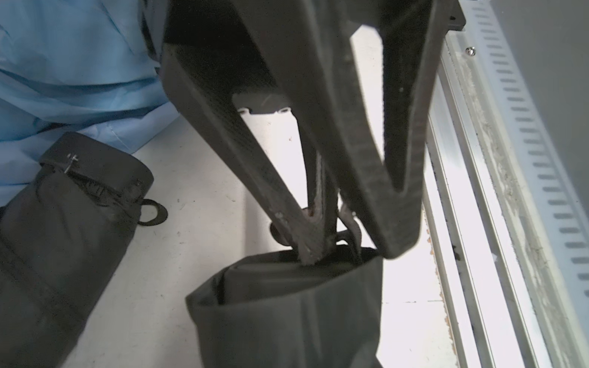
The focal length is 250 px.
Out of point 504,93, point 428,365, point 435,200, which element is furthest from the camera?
point 504,93

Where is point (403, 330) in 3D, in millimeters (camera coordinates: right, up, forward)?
(68, -86, 151)

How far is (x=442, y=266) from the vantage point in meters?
0.17

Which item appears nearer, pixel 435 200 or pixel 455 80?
pixel 435 200

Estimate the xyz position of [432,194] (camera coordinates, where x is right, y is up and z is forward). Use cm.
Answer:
(10.4, -0.8, 19.2)

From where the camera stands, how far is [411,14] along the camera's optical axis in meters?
0.07

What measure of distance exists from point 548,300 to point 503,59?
0.21m

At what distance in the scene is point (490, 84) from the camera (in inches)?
9.58

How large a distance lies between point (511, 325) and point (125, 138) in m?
0.27

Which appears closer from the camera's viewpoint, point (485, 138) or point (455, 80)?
point (485, 138)

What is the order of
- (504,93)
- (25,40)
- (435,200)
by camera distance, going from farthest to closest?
(504,93) → (435,200) → (25,40)

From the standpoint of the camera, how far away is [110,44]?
133mm

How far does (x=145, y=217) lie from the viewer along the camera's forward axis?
0.511ft

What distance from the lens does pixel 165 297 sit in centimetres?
13.9

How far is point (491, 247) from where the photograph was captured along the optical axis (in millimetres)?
181

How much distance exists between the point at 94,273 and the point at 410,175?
0.509ft

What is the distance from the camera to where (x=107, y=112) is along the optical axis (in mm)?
150

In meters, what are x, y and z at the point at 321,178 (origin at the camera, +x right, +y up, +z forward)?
(0.010, 0.001, 0.093)

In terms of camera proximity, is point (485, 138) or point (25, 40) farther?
point (485, 138)

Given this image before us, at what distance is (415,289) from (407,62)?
0.14 meters

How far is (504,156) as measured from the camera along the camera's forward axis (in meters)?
0.21

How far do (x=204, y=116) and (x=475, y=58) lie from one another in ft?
0.93

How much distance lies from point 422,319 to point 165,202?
0.18 meters
